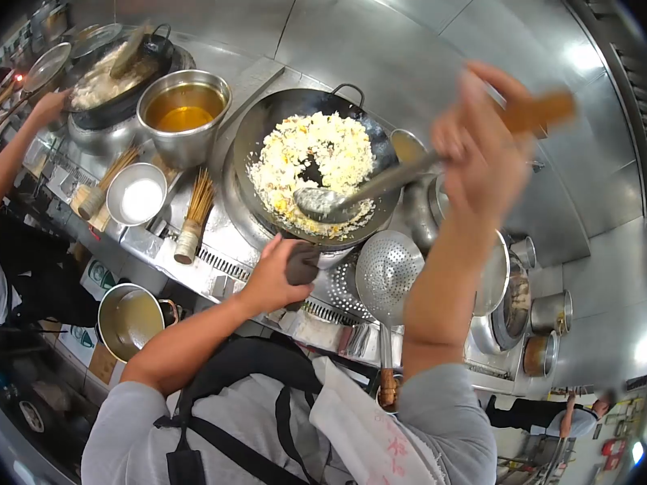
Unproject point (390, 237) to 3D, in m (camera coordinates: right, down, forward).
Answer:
(0.205, -0.017, 0.745)

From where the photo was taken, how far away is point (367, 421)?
0.183 meters

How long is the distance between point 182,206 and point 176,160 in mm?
138

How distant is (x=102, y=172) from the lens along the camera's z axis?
54.4cm

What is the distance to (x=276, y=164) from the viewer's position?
2.028ft

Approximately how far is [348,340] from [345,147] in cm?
54.7

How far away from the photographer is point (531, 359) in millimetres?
933

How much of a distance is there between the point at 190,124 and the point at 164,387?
0.620m

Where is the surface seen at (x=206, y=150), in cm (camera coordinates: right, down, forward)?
(-33.3, -26.6, 62.2)

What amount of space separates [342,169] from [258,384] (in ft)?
1.935

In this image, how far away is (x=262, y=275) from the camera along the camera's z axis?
0.382 meters

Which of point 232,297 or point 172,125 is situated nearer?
point 232,297

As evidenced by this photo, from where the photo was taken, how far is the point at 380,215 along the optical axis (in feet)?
2.049

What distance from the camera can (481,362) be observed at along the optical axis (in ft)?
2.912

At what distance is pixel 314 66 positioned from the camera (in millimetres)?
917

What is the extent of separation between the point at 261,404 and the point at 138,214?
55.2cm

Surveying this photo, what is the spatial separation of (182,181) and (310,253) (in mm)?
525

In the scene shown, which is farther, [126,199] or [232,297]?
[126,199]

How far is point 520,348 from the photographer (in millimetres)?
987

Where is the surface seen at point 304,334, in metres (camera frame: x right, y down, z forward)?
(-0.047, 0.237, 0.609)
